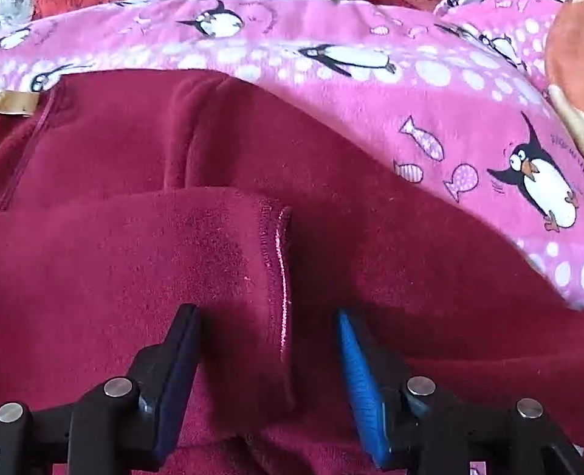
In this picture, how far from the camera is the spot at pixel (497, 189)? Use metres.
0.160m
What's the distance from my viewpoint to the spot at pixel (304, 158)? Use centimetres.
14.6cm
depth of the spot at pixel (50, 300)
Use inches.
4.6in
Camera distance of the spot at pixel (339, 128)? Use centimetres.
16.9cm
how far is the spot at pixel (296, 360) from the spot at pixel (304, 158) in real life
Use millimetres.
78mm
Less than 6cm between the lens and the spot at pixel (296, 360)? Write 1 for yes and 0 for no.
0
